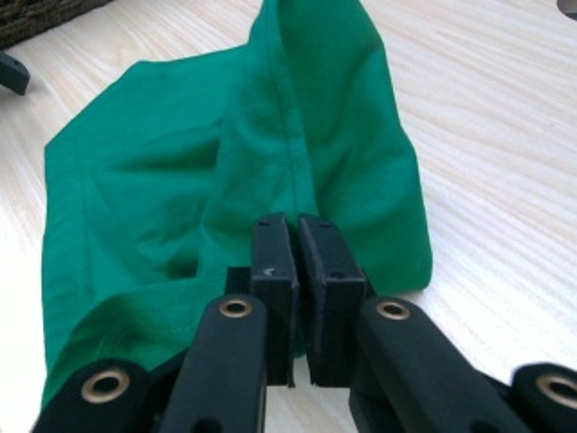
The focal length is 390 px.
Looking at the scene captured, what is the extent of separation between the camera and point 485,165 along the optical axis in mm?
219

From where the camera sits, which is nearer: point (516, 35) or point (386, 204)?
point (386, 204)

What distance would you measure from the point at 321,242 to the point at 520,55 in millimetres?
257

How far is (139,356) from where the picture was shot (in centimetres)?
15.7

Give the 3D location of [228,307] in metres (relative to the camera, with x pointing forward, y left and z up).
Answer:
(0.071, 0.011, -0.017)

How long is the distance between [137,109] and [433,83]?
191 millimetres

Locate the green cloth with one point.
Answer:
(231, 181)

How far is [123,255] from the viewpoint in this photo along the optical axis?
0.606ft

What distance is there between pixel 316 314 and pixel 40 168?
0.225 metres

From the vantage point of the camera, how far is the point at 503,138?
0.752ft

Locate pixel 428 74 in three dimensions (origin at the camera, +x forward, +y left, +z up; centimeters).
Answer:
(26.3, -9.0, 9.2)

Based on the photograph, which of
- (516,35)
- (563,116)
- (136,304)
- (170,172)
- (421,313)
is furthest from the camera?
(516,35)

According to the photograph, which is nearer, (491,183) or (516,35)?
(491,183)

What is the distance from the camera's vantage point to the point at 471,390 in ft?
0.175

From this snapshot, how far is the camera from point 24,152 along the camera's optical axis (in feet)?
0.776

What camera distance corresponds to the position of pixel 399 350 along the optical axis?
0.201ft

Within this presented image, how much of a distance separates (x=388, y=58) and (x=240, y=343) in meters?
0.259

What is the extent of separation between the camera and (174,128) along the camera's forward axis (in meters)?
0.238
